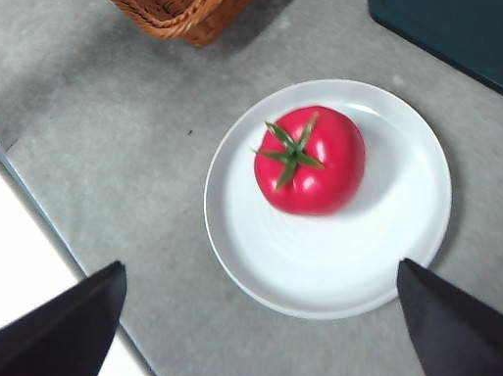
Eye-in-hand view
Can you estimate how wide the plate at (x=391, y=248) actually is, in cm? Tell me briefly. The plate at (x=391, y=248) is roughly 18.5 cm across.
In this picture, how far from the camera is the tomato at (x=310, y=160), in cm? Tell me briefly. Looking through the camera, the tomato at (x=310, y=160) is about 28.9 cm away.
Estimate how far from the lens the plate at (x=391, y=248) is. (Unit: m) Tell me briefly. The camera is separated from the plate at (x=391, y=248) by 0.316 m.
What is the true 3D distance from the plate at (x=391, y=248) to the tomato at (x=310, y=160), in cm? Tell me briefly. The plate at (x=391, y=248) and the tomato at (x=310, y=160) sit about 9.1 cm from each other.
